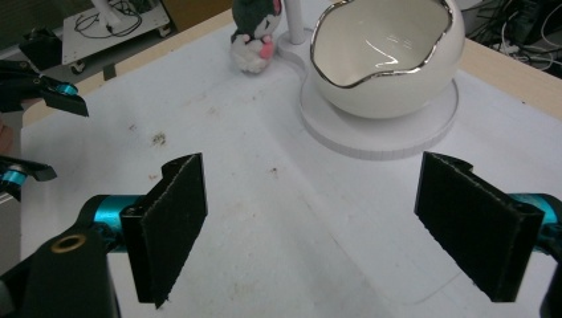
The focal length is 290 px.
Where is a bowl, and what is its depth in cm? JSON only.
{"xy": [381, 56], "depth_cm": 30.9}
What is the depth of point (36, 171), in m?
0.243
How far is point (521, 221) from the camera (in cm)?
6.3
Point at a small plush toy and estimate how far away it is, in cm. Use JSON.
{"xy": [256, 29], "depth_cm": 33.5}
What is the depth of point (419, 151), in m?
0.271
